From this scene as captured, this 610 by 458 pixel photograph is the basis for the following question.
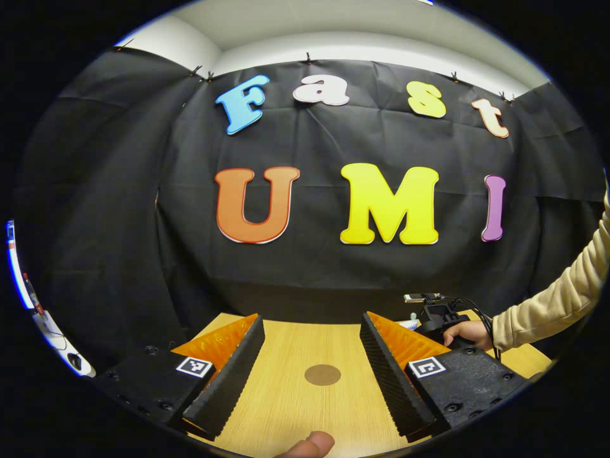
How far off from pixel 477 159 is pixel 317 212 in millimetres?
839

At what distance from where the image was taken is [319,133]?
2.508 ft

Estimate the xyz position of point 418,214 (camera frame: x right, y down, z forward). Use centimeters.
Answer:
(42.8, -6.3, 67.7)

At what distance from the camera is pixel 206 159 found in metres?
0.812

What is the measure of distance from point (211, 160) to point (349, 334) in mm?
972

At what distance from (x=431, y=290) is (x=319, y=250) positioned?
49.0cm

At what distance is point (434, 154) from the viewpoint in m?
0.693

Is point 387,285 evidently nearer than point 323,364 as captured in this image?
No

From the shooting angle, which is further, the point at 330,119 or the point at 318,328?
the point at 330,119

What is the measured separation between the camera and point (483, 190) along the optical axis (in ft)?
2.080

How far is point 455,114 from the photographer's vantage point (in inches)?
26.99

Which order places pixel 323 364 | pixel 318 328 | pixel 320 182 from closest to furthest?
pixel 323 364, pixel 318 328, pixel 320 182

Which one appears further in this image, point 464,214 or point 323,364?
point 464,214

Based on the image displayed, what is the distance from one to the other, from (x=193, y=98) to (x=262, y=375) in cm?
151.5

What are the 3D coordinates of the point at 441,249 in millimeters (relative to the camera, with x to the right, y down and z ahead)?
(532, 89, 658)

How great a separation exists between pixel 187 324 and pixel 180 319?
0.151ft

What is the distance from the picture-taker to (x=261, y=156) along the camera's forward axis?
0.785m

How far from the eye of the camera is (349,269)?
0.703 m

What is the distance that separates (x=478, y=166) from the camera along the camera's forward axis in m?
0.644

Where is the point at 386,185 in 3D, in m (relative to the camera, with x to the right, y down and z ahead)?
(0.307, -0.189, 0.704)

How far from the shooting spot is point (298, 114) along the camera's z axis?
79.0 cm

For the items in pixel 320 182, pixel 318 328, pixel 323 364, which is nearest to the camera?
pixel 323 364

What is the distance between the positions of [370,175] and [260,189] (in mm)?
430
